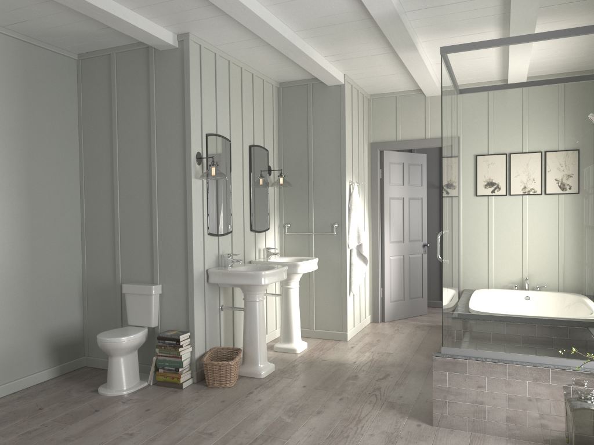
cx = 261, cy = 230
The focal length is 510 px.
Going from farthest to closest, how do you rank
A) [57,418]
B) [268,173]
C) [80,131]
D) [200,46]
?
1. [268,173]
2. [80,131]
3. [200,46]
4. [57,418]

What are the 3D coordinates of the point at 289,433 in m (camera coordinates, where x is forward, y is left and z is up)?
(3.15, -0.17, -1.25)

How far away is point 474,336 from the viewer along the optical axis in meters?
3.13

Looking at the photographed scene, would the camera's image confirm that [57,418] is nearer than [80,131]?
Yes

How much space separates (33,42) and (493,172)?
3.56 m

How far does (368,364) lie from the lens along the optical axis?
4564mm

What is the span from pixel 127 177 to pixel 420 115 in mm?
3525

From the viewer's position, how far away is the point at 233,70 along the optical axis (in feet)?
15.4

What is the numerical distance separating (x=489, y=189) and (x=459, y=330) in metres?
0.88

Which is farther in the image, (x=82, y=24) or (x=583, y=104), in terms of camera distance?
(x=82, y=24)

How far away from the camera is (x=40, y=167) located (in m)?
4.18

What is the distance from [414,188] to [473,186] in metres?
3.52

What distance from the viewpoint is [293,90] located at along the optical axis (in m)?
5.56

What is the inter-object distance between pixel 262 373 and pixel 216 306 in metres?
0.69

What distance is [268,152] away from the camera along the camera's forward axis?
5.41m

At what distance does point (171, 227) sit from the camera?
4.17 meters

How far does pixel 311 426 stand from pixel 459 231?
5.03ft

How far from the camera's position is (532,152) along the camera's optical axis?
296 centimetres

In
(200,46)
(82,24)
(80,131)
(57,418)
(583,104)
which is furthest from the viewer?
(80,131)

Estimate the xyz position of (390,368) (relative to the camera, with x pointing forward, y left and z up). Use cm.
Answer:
(442, -111, -119)

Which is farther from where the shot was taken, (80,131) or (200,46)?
(80,131)

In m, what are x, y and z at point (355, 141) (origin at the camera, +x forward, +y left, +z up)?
(5.72, -1.06, 0.99)

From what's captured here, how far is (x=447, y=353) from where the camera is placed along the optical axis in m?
3.19
